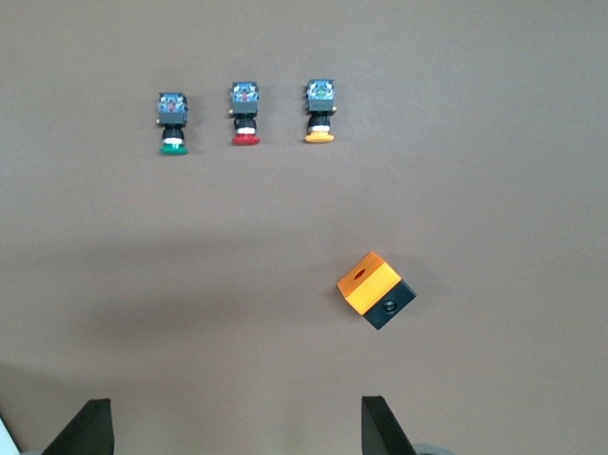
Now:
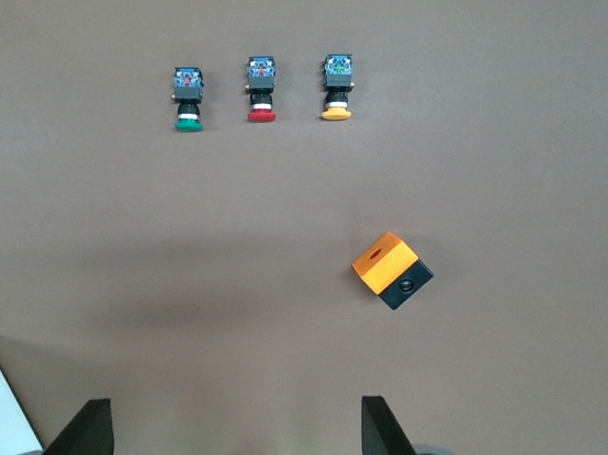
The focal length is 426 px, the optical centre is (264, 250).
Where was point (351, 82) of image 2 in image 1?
[333, 107]
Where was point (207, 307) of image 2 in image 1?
[195, 328]
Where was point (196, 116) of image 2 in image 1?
[181, 140]
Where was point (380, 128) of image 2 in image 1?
[362, 151]
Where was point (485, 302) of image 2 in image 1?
[468, 319]
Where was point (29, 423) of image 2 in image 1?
[16, 446]
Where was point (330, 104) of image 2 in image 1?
[313, 128]
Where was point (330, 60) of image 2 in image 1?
[312, 85]
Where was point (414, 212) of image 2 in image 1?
[397, 232]
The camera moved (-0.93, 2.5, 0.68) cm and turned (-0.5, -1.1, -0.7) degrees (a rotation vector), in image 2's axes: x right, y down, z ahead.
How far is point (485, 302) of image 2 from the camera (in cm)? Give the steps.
In image 1: (468, 319)
Lens distortion: small
With the camera's turn undone = (468, 319) rotated by (0.5, 1.1, 0.7) degrees = (477, 318)
Parallax in y = 318 − 302 = 16 px
Pixels from centre = 318 − 250 = 68 px
Depth = (focal length × move down − pixels from centre × move ahead) / parallax = (426 × 2.5 − 68 × 0.68) / 16 = (1065 − 46.24) / 16 = 1018.76 / 16 = 63.7 cm
